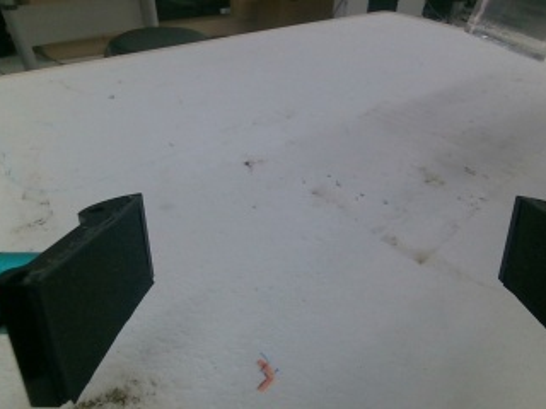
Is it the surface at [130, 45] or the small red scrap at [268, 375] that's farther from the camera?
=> Comparing the small red scrap at [268, 375] and the surface at [130, 45], the more distant object is the surface at [130, 45].
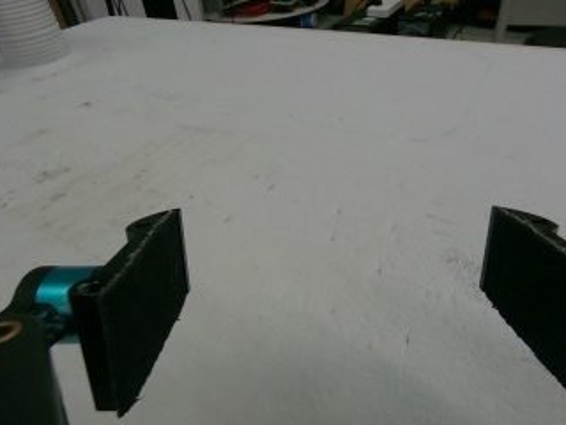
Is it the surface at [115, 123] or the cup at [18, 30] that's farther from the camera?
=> Comparing the cup at [18, 30] and the surface at [115, 123], the more distant object is the cup at [18, 30].
